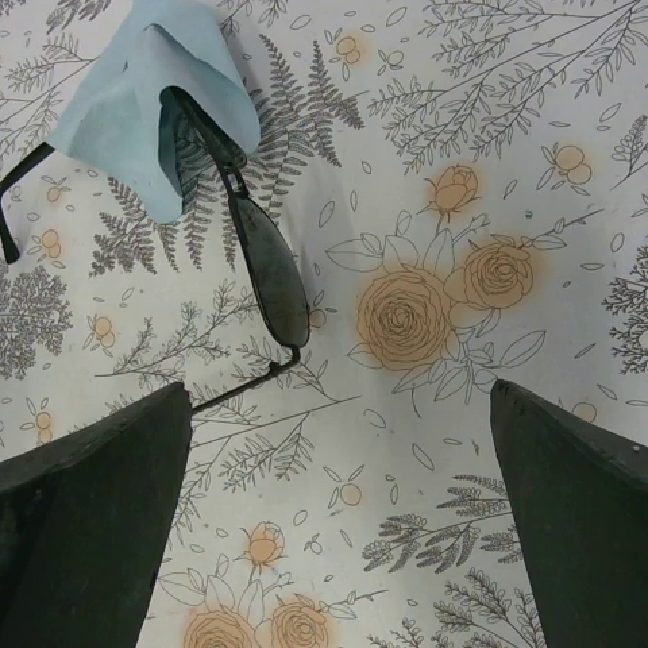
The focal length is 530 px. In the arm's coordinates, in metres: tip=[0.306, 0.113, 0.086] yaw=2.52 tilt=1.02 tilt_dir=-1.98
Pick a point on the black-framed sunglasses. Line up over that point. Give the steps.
Black-framed sunglasses: at (265, 258)
Spot straight below the gripper: (401, 395)
Offset right in the picture ≈ -0.036 m
Offset up in the picture ≈ 0.050 m
Picture right, in the arm's axes = (cos(yaw), sin(yaw)) = (cos(2.52), sin(2.52)) = (-0.813, 0.582)
Picture up, in the arm's axes = (-sin(yaw), cos(yaw)) = (-0.582, -0.813)
Move = offset right · picture right + offset up · picture up = -0.036 · (-0.813, 0.582) + 0.050 · (-0.582, -0.813) = (0.000, -0.062) m
Target = tip + move = (0.306, 0.113) + (0.000, -0.062) = (0.306, 0.051) m
Length of the move = √(0.000² + (-0.062)²) = 0.062 m
Lined up already (within 0.02 m)? 0.062 ≥ 0.02, so no
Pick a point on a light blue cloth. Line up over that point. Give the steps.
Light blue cloth: at (151, 95)
Spot straight below the gripper: (401, 395)
Offset right in the picture ≈ -0.076 m
Offset up in the picture ≈ 0.113 m
Picture right, in the arm's axes = (cos(yaw), sin(yaw)) = (cos(2.52), sin(2.52)) = (-0.813, 0.582)
Picture up, in the arm's axes = (-sin(yaw), cos(yaw)) = (-0.582, -0.813)
Move = offset right · picture right + offset up · picture up = -0.076 · (-0.813, 0.582) + 0.113 · (-0.582, -0.813) = (-0.004, -0.136) m
Target = tip + move = (0.306, 0.113) + (-0.004, -0.136) = (0.302, -0.023) m
Length of the move = √((-0.004)² + (-0.136)²) = 0.136 m
Lined up already (within 0.02 m)? 0.136 ≥ 0.02, so no
